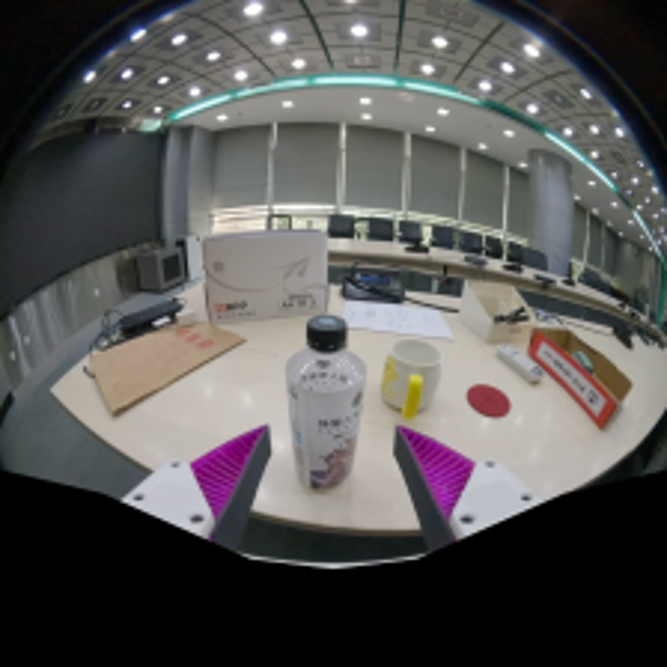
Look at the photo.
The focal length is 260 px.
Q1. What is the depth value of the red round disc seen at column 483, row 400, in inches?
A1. 15.3

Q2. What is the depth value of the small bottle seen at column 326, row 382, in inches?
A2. 7.4

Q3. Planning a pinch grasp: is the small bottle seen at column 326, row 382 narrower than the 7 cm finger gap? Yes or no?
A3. yes

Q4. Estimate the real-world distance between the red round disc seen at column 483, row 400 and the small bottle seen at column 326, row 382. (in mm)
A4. 343

